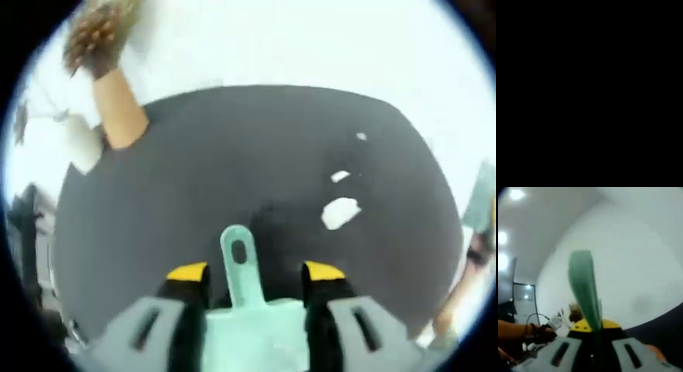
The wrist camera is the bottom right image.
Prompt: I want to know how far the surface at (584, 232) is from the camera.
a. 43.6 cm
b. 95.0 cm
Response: b

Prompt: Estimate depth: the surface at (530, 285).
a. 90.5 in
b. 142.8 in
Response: a

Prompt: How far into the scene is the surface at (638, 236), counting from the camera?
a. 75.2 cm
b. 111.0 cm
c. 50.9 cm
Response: c

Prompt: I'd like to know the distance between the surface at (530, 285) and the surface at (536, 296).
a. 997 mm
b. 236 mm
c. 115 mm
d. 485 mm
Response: d

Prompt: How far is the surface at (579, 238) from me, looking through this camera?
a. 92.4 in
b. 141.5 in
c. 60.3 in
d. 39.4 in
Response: d

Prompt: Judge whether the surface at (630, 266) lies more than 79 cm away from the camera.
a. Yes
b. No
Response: b

